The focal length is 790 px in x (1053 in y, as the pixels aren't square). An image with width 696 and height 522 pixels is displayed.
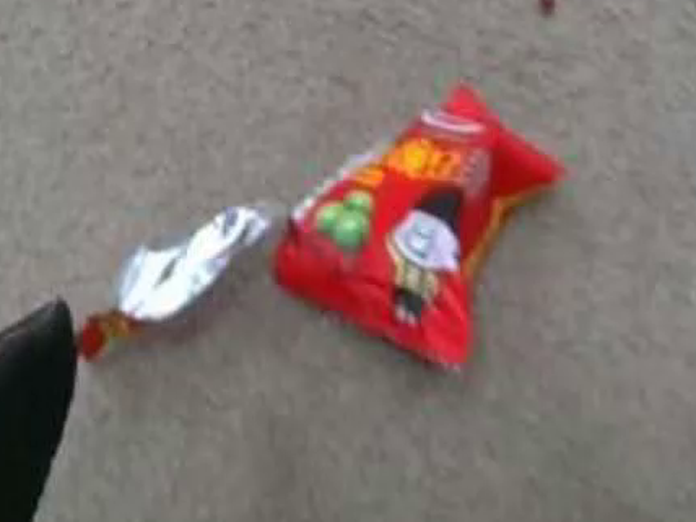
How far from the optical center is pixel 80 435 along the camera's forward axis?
0.558 feet

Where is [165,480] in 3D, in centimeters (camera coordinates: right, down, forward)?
(-3.9, 3.6, 16.7)

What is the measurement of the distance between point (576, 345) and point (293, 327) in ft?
0.221

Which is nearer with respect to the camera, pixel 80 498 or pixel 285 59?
pixel 80 498

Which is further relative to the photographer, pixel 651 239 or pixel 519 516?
pixel 651 239

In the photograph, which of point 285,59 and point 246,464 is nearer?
point 246,464

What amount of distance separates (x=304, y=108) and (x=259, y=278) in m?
0.041

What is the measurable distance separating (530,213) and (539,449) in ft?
0.159

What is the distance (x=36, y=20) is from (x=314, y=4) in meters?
0.076

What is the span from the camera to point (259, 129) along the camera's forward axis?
0.206m

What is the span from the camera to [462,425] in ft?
0.578

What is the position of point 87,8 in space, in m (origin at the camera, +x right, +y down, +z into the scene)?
(-0.072, -0.052, 0.219)

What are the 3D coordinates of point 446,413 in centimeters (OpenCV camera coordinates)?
(2.3, 2.6, 17.7)

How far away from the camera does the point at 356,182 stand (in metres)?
0.192

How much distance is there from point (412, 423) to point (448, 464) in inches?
0.41

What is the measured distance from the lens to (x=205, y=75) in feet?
0.695

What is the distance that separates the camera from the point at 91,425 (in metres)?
0.171

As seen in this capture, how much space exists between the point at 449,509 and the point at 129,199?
0.096 meters

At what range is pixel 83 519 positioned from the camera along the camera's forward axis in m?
0.163

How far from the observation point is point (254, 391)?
0.580 feet

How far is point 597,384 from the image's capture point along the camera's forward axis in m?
0.182
